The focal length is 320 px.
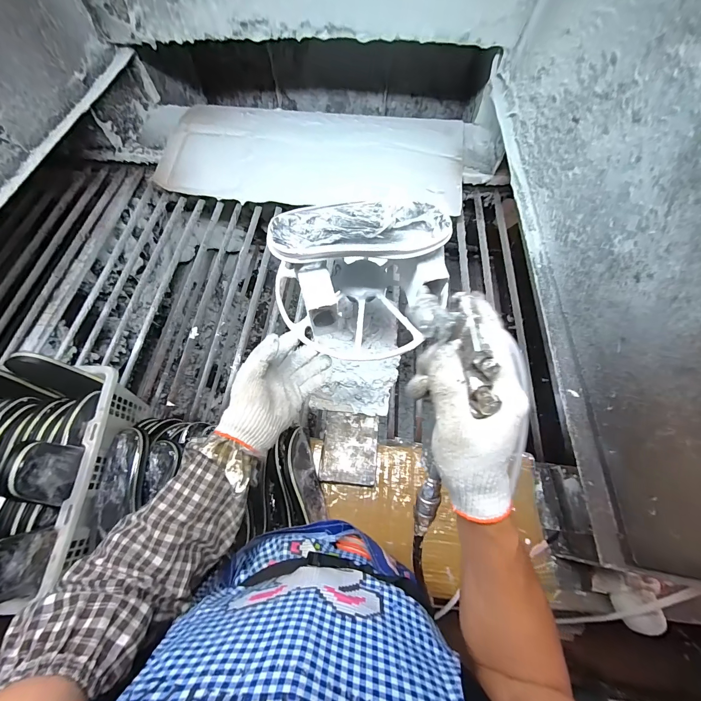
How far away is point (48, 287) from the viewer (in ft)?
2.955

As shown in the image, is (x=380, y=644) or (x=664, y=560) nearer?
(x=380, y=644)

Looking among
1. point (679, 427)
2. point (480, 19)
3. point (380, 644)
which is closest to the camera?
point (380, 644)

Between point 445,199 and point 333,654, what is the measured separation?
40.66 inches

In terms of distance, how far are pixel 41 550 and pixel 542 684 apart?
0.608 meters

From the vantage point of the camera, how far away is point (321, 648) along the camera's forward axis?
0.240 m

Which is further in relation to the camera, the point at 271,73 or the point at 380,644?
the point at 271,73

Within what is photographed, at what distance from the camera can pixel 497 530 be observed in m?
0.264

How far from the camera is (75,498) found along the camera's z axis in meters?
0.472

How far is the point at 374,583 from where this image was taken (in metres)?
0.332

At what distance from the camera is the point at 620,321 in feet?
1.562

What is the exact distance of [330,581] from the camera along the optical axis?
0.317 metres

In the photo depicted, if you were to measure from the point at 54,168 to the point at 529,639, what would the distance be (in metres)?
1.603

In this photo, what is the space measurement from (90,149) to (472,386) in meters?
1.494

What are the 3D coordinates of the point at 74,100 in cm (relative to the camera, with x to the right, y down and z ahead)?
(-80.2, -72.5, 91.6)

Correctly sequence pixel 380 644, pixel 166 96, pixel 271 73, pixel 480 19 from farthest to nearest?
pixel 271 73 → pixel 166 96 → pixel 480 19 → pixel 380 644

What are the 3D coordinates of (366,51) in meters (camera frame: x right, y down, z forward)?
(0.068, -1.234, 1.303)

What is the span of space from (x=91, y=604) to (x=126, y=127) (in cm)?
140.0

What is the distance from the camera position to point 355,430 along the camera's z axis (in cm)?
63.9

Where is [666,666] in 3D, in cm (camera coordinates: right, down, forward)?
(102.1, 102.3, 102.0)

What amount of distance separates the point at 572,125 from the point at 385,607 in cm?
87.5

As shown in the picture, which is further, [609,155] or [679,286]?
[609,155]

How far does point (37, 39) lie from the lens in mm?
811
